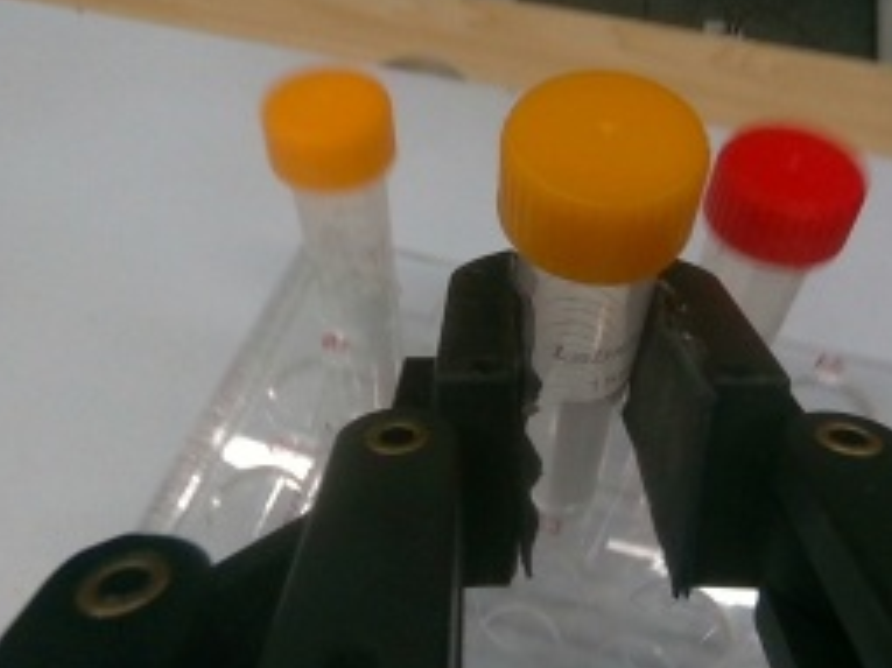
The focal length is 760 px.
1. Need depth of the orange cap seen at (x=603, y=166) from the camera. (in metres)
around 0.060 metres
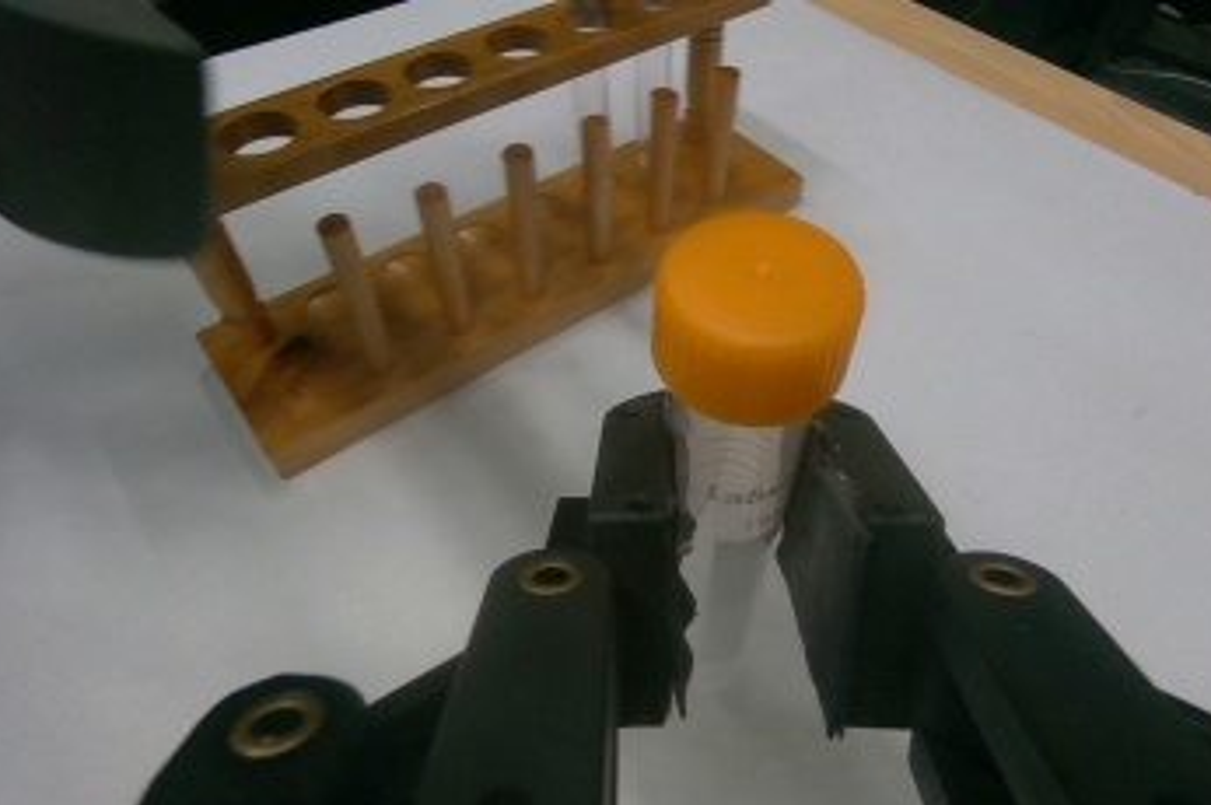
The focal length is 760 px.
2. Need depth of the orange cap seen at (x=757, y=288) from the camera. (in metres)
around 0.059 metres
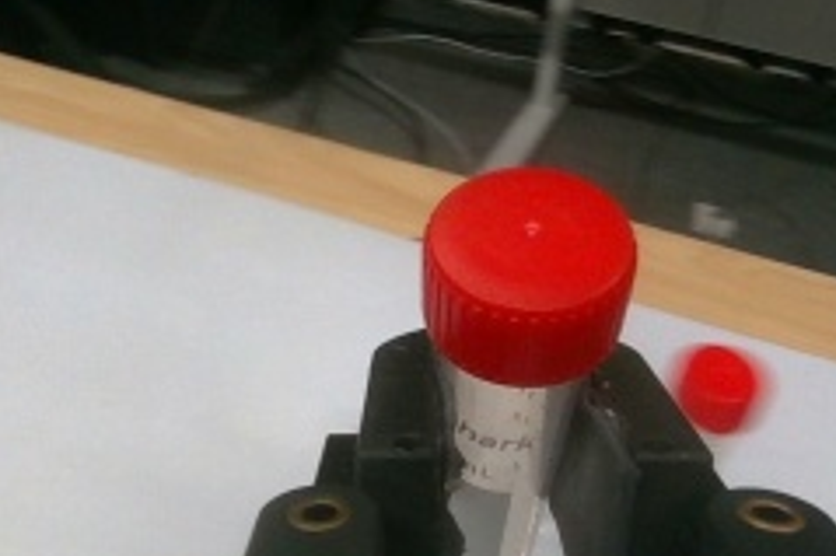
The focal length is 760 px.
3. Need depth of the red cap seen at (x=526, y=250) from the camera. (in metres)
around 0.060 metres
